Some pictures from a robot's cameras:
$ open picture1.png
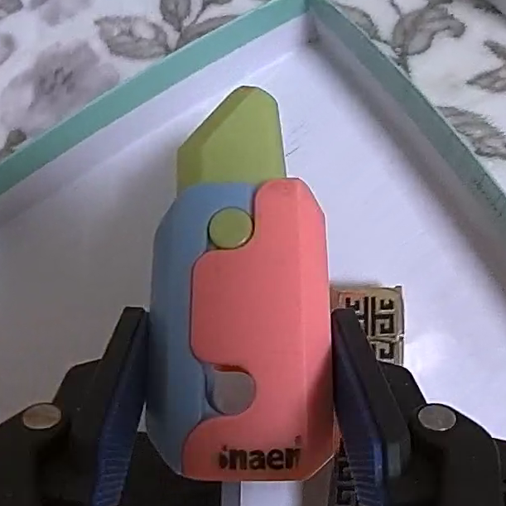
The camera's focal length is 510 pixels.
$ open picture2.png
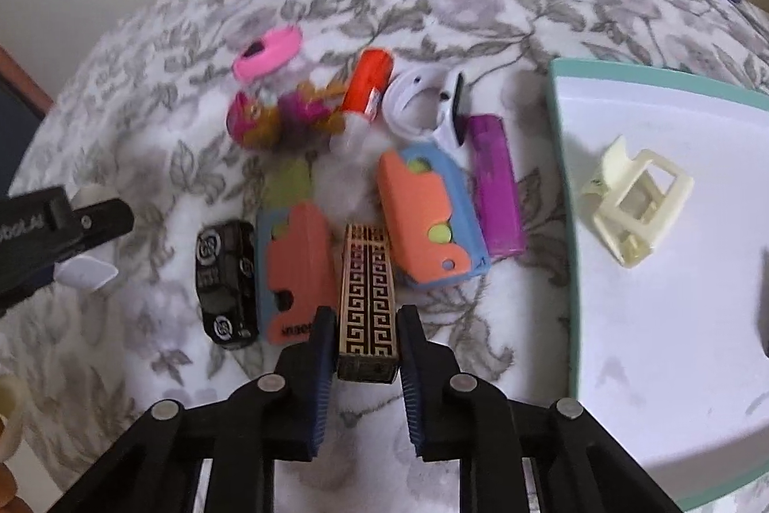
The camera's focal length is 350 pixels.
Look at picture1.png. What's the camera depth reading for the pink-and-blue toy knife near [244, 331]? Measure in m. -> 0.103 metres
